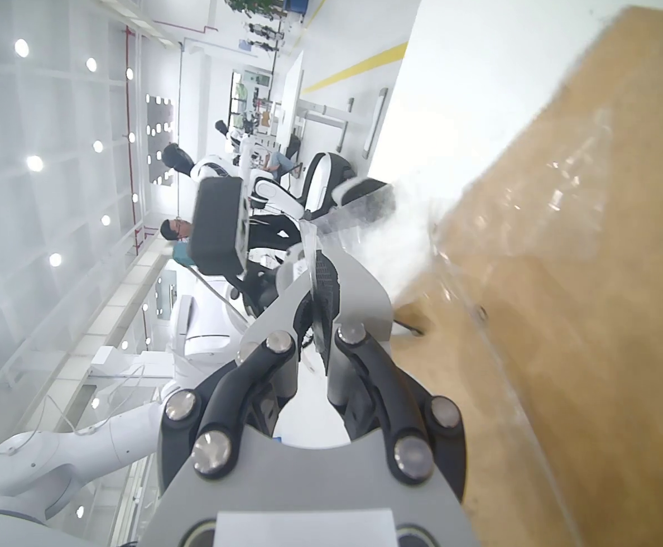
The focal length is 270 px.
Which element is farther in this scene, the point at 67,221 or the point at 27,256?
the point at 67,221

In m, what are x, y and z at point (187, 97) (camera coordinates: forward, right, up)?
(5.901, -3.379, 4.107)

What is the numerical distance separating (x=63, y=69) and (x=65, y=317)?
4.225m

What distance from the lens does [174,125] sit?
6049 millimetres

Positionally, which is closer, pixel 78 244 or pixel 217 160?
pixel 217 160

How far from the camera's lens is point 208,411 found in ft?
0.200

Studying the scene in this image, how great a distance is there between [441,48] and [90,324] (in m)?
7.163

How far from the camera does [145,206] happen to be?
246.31 inches

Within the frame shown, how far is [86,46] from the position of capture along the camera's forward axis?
3944 millimetres

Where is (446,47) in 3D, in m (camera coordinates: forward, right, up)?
(0.399, 0.179, 0.351)

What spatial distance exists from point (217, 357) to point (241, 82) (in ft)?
23.970

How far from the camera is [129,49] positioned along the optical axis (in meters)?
5.191

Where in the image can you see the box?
[558, 266]

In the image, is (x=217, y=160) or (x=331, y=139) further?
(x=331, y=139)

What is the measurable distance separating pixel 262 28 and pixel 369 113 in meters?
5.226

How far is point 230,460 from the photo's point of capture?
2.06 inches

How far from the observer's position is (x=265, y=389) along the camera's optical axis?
0.244 feet

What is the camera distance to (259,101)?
5.720 meters
